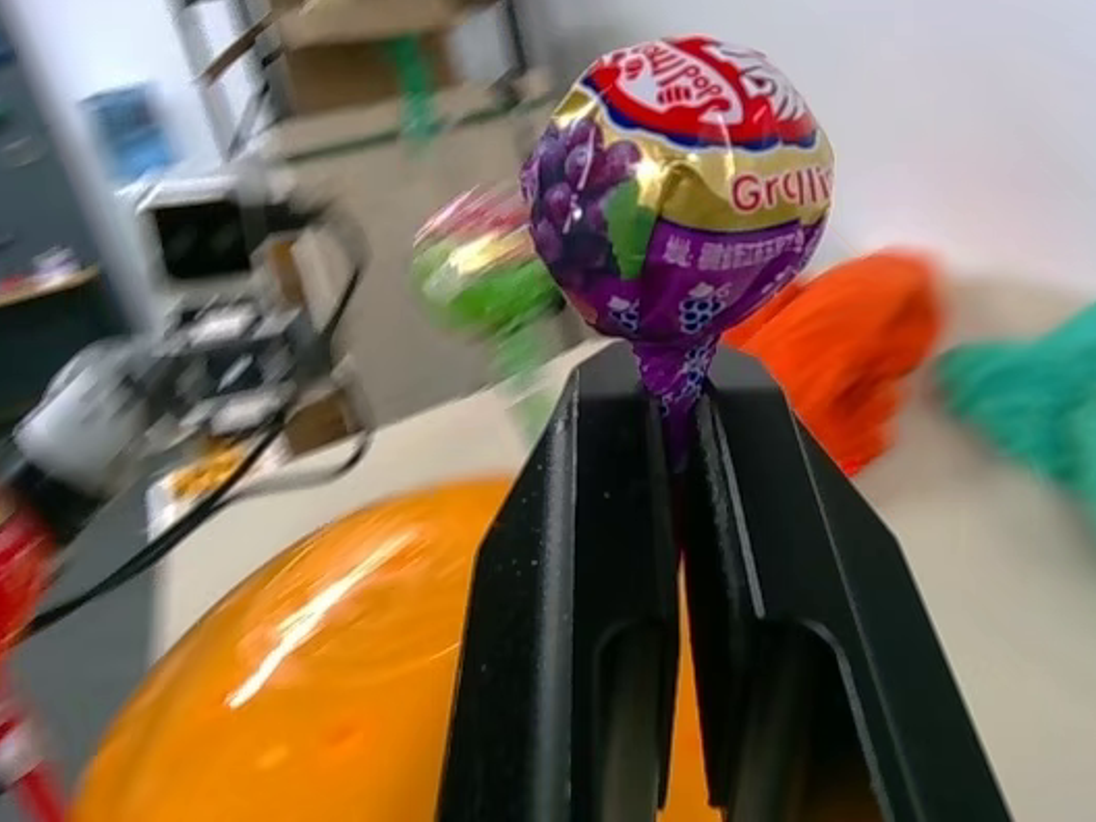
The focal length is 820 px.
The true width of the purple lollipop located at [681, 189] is 2.6 centimetres.
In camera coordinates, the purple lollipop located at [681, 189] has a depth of 7.0 centimetres.
